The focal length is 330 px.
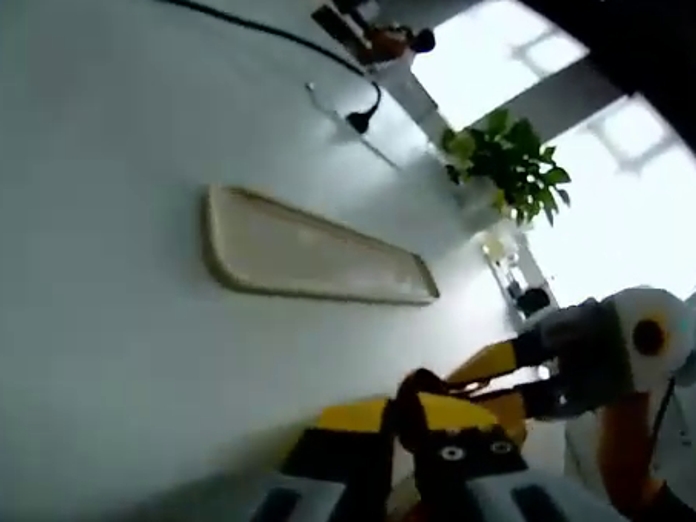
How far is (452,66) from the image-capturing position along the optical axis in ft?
9.825

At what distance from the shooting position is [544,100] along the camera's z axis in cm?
225.4

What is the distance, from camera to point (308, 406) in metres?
0.127

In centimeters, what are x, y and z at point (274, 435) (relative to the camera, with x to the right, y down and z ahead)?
(-3.0, 6.4, 10.6)

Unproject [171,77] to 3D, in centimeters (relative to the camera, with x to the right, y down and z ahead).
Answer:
(-11.5, -10.9, 15.3)

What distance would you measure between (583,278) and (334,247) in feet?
8.130

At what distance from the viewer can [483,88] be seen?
273.2cm

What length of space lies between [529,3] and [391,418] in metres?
4.343

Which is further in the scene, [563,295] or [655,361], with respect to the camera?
[563,295]

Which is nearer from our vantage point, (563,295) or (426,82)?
(563,295)

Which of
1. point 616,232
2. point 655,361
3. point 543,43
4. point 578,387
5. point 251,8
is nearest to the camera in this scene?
point 655,361

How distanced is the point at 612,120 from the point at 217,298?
3.146 meters

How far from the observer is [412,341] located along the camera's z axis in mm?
228

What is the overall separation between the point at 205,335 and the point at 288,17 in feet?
2.095

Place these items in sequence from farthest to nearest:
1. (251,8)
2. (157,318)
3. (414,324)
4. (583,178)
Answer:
(583,178) > (251,8) > (414,324) > (157,318)

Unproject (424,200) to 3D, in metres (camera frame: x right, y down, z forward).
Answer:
(0.131, -0.105, 0.536)

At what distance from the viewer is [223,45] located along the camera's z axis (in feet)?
0.743

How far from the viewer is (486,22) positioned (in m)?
2.818

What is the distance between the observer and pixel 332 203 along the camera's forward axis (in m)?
0.246

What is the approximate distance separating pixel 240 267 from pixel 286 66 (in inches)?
11.88

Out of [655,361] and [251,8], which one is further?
[251,8]

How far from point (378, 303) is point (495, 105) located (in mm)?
3182

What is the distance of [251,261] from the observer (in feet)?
0.478
